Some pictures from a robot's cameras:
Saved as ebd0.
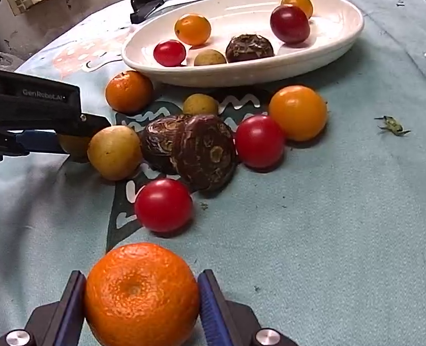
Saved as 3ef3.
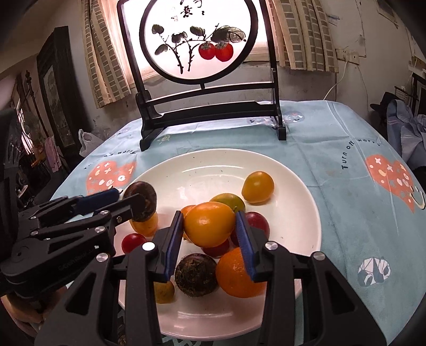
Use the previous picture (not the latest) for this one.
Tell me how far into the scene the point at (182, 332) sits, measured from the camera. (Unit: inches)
I'd estimate 4.0 in.
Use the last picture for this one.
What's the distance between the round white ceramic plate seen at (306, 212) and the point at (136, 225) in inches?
Estimated: 7.5 in.
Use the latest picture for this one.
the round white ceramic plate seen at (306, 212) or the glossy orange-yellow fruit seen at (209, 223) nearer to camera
Looks like the glossy orange-yellow fruit.
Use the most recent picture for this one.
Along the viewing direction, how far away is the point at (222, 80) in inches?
Depth: 34.4 in.
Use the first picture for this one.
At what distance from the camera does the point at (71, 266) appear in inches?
Maybe 6.4 in.
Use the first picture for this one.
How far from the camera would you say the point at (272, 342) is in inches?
Depth: 3.0 in.
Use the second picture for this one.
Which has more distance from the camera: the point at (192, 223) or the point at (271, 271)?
The point at (192, 223) is the more distant one.
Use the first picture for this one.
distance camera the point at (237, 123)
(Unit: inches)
Approximately 9.0 in.
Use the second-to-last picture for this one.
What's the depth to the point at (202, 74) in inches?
Somewhere near 8.7 in.
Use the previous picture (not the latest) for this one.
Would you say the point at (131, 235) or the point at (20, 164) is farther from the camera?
That's the point at (20, 164).
